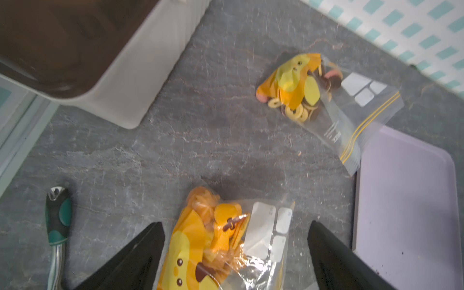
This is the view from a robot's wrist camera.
Q: Suppose a robot must pull the lilac tray located at (406,241), not push it, so it ends up further off-centre in the image. Which side of the lilac tray located at (406,241) should the gripper hold, right or left?
A: right
Q: From the camera's perspective, should a hand pushing the yellow zip strip located at (397,95) sideways toward the gripper start on its right or left side?
A: right
